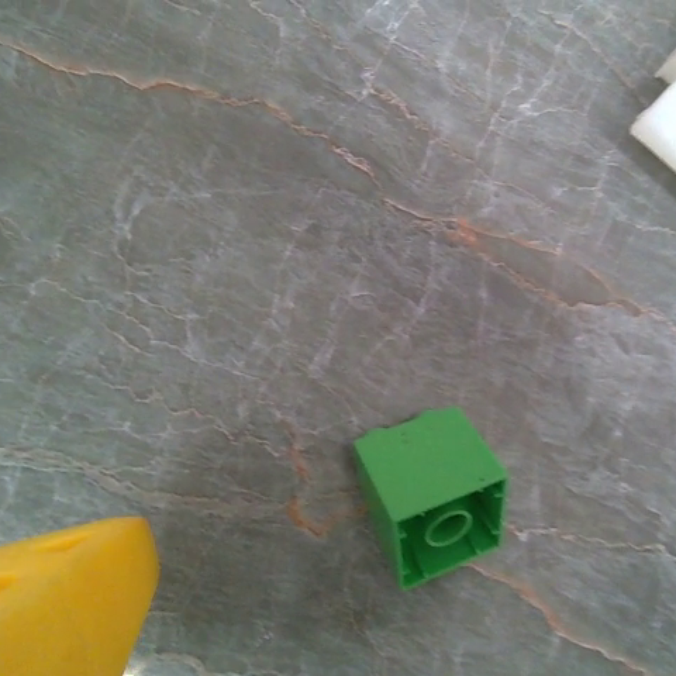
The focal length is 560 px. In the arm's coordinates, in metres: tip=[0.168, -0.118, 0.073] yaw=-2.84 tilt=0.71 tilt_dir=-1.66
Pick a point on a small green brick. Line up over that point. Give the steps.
Small green brick: at (434, 493)
Spot straight below the gripper: (350, 508)
Offset right in the image ≈ 0.017 m
Offset up in the image ≈ 0.005 m
Image right, in the arm's axes = (cos(yaw), sin(yaw)) = (cos(-2.84), sin(-2.84)) = (-0.955, -0.297)
Image up, in the arm's axes = (-sin(yaw), cos(yaw)) = (0.297, -0.955)
Move = offset right · image right + offset up · image up = 0.017 · (-0.955, -0.297) + 0.005 · (0.297, -0.955) = (-0.015, -0.010) m
Goal = tip + move = (0.168, -0.118) + (-0.015, -0.010) = (0.153, -0.128) m
Distance to move = √((-0.015)² + (-0.010)²) = 0.018 m
Lined up to begin with (within 0.02 m)? 0.018 < 0.02, so yes
